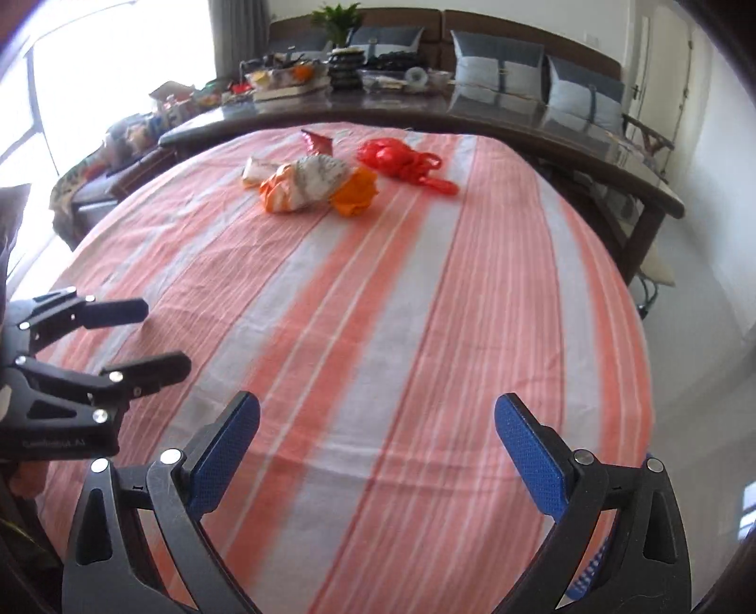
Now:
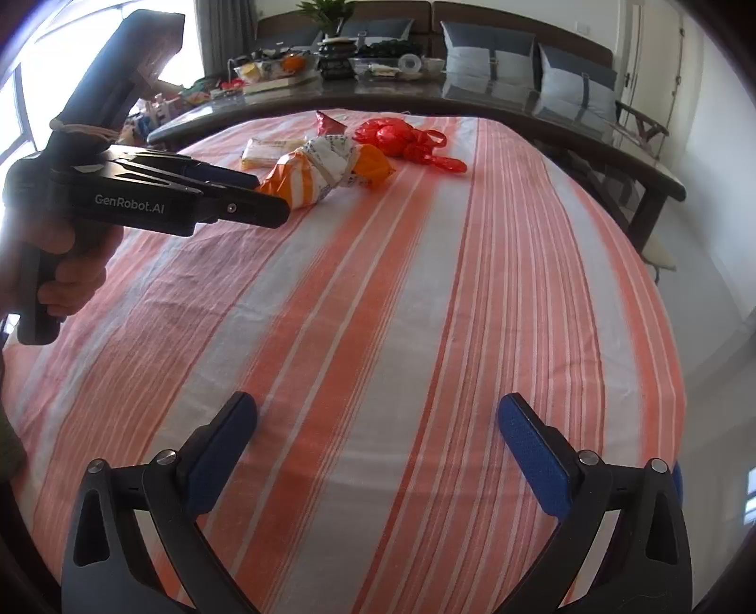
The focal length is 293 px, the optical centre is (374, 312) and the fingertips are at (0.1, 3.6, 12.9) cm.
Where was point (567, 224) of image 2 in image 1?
[549, 246]
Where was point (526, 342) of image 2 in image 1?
[494, 358]
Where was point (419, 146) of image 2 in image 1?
[415, 168]
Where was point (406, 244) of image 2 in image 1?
[394, 266]
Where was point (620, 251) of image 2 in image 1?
[600, 272]
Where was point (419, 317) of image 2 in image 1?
[399, 334]
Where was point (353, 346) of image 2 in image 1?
[341, 356]
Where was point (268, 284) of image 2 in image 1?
[270, 299]
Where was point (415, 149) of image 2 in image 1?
[411, 171]
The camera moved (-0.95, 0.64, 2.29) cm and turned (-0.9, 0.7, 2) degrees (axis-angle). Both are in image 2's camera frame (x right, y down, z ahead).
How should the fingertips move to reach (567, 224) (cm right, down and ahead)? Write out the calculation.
In image 1: (549, 246)
Lens distortion: too large to triangulate
Depth by eye: about 18.4 cm
Right of the camera: about 15.0 cm
Down from the camera: about -6.9 cm
Offset = (right, down, depth) - fingertips = (15.0, -6.9, 18.4) - (0.1, 3.6, 12.9) = (14.9, -10.5, 5.5) cm
Would the fingertips close on that exact spot? no
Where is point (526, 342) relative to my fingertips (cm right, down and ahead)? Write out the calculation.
In image 1: (494, 358)
Lens distortion: too large to triangulate
Depth by eye: about 12.7 cm
Right of the camera: about 7.3 cm
Down from the camera: about 1.4 cm
Offset = (right, down, depth) - fingertips = (7.3, 1.4, 12.7) - (0.1, 3.6, 12.9) = (7.2, -2.2, -0.2) cm
Would the fingertips close on that exact spot? no
